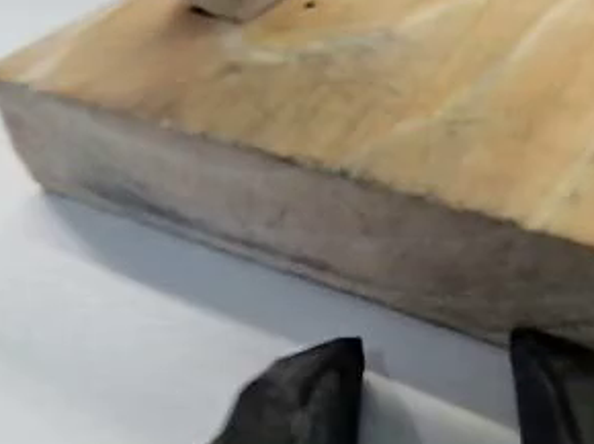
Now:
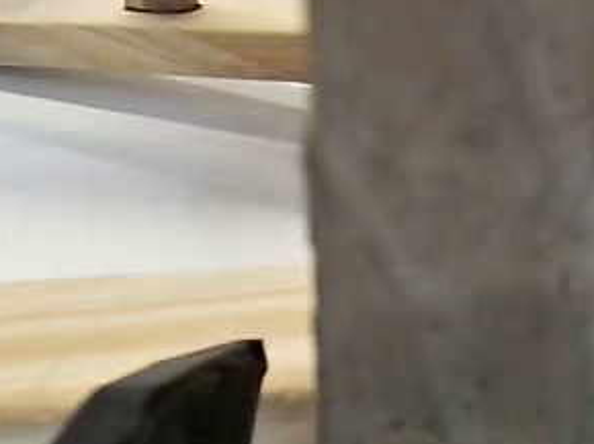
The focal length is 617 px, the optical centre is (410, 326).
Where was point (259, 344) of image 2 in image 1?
on the gripper
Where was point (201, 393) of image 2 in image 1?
on the gripper
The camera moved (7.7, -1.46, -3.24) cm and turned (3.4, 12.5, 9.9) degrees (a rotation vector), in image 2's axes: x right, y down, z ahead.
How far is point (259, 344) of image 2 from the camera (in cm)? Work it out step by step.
Match in image 1: it moves with the camera, so can't triangulate
Depth ≈ 9.2 cm
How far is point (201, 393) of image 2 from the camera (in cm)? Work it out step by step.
Match in image 1: it moves with the camera, so can't triangulate
Depth ≈ 7.6 cm
